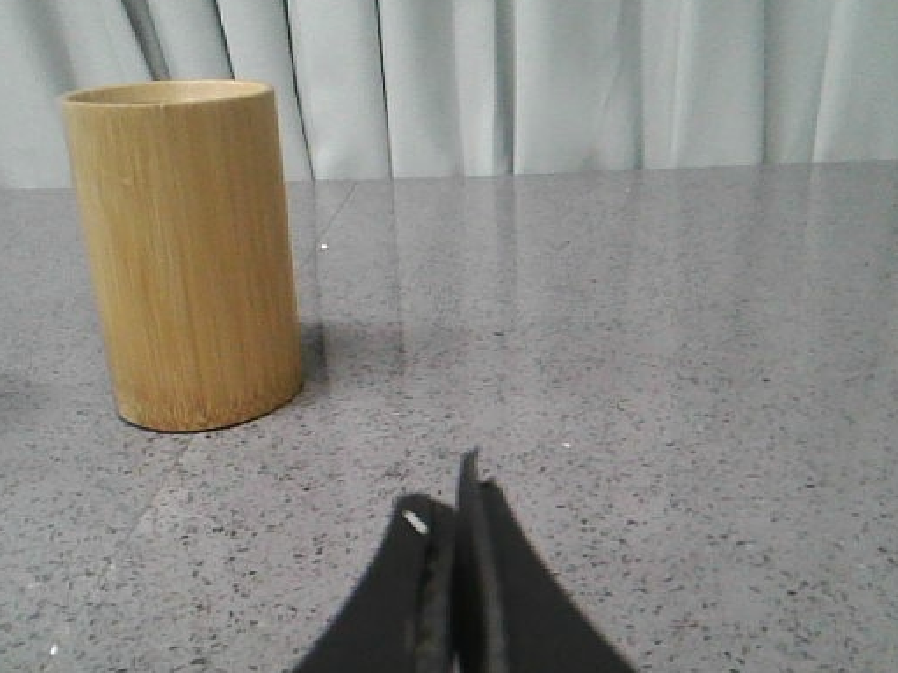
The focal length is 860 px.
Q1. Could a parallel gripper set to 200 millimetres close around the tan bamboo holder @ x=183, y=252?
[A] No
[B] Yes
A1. [B]

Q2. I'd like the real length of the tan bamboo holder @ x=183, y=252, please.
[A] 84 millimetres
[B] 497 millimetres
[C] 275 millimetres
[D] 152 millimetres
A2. [D]

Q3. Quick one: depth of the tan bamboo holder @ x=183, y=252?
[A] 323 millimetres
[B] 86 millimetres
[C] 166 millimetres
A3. [A]

